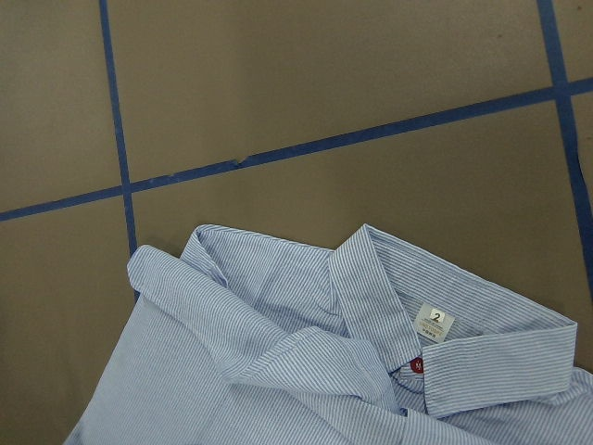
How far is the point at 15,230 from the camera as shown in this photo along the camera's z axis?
0.475 metres

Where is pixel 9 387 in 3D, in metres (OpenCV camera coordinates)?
(-0.320, 0.185, 0.473)

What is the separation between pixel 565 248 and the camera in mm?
310

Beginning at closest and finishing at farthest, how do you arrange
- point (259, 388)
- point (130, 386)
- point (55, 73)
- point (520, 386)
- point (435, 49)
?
point (520, 386) < point (435, 49) < point (259, 388) < point (130, 386) < point (55, 73)

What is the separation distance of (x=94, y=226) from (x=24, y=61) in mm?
214

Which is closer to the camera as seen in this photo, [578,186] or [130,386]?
[578,186]

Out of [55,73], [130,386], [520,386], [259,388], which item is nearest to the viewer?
[520,386]

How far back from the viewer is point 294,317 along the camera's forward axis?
0.360 metres

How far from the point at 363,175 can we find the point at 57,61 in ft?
1.180

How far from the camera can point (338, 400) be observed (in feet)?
1.028

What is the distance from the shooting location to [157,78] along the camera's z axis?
1.377 feet

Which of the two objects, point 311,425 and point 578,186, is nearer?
point 578,186

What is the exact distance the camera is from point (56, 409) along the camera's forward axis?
1.480ft

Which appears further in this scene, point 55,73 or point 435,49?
point 55,73

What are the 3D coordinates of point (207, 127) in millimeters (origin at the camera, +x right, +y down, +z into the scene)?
(-85, -87, 400)

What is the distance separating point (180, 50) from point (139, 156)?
0.359 ft

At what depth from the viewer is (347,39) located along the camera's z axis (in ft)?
1.182

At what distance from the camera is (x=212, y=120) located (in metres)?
0.398

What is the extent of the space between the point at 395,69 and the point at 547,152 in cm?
13.2

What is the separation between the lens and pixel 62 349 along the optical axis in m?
0.450

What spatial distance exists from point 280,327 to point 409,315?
0.104m

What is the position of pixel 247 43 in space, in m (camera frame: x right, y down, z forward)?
(-0.045, -0.161, 0.388)

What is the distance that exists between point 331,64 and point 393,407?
0.919ft
